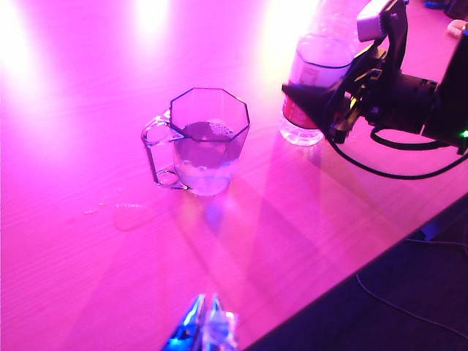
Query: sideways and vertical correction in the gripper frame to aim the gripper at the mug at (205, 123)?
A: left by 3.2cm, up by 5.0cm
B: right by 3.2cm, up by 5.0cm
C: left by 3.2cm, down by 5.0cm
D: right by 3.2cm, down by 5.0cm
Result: C
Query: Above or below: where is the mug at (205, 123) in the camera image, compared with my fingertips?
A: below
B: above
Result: B
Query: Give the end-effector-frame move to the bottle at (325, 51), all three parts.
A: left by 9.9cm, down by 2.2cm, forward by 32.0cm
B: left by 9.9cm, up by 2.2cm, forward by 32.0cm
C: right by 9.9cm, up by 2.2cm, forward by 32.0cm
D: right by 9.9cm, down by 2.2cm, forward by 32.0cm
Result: C
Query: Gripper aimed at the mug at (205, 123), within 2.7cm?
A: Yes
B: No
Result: B
